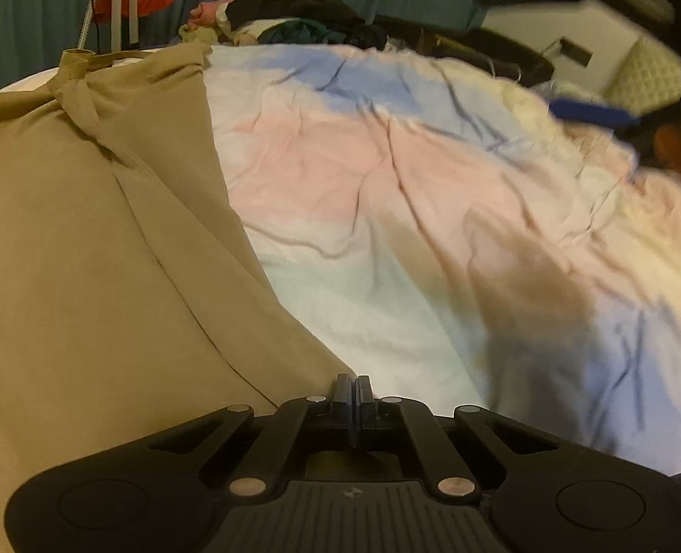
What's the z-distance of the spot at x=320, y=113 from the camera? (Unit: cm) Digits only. 36.3
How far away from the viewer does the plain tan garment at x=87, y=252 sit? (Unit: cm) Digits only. 17.3
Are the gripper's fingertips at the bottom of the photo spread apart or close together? Close together
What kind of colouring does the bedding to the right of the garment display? It displays soft, blurred patches of pink, blue and pale yellow on a whitish background.
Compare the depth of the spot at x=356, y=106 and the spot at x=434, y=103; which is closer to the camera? spot at x=356, y=106
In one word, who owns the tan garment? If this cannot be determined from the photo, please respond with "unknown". Unknown
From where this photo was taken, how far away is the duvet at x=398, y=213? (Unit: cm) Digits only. 26.6
